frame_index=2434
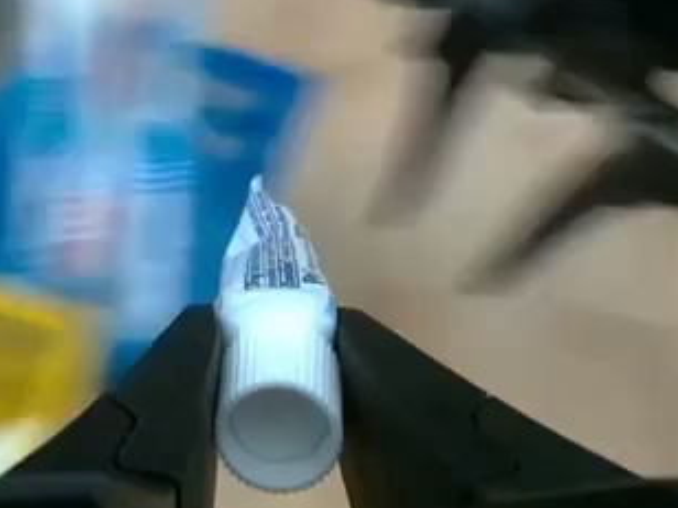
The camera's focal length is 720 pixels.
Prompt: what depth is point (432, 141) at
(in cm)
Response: 26.0 cm

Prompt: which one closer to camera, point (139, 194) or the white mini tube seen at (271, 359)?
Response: The white mini tube seen at (271, 359)

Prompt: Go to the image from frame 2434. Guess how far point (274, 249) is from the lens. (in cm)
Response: 11.2 cm

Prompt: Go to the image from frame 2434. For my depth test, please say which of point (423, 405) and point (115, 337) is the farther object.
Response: Point (115, 337)

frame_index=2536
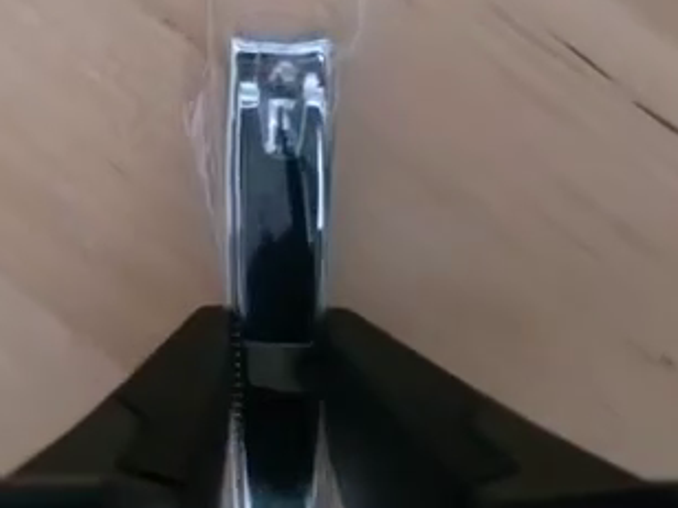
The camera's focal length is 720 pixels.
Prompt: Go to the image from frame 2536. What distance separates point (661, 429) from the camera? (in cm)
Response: 11.6 cm

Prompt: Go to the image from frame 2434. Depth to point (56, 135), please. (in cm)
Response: 24.9 cm

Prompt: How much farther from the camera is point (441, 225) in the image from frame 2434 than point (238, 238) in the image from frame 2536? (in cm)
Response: 24.9 cm

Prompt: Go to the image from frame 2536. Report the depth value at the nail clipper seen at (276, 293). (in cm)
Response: 9.8 cm

